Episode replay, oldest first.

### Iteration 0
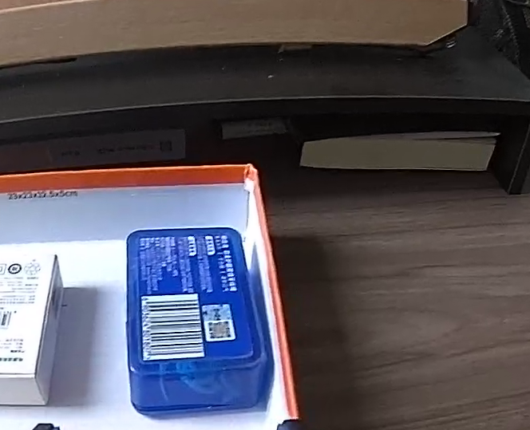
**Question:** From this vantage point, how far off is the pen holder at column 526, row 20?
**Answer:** 18.8 inches

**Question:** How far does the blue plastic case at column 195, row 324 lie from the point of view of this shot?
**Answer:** 10.0 inches


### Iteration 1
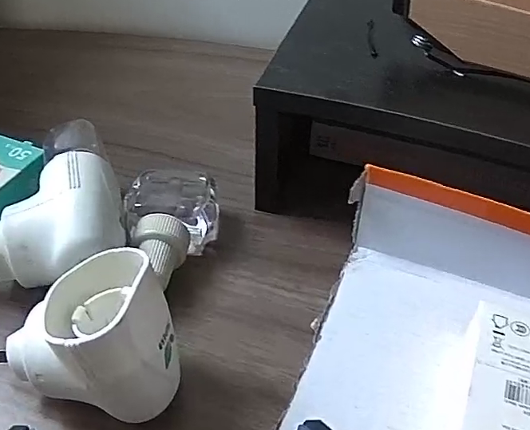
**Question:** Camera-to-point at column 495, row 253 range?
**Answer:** 11.0 inches

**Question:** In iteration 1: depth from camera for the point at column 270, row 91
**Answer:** 11.2 inches

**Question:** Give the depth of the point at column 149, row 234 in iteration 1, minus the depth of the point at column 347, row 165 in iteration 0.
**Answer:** -4.7 inches

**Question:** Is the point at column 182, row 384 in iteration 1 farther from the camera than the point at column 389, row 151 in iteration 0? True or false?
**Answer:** false

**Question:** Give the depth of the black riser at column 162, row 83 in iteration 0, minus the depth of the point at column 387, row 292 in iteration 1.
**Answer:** 2.0 inches

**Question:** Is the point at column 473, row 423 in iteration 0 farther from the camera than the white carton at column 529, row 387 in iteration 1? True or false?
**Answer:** true

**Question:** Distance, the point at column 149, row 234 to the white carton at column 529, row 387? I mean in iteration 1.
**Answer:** 7.2 inches

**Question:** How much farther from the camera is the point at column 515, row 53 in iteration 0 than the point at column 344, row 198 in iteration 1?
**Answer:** 6.3 inches

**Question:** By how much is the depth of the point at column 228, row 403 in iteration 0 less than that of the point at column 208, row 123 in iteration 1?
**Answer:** 5.9 inches

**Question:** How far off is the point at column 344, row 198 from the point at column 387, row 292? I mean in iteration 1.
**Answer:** 3.0 inches

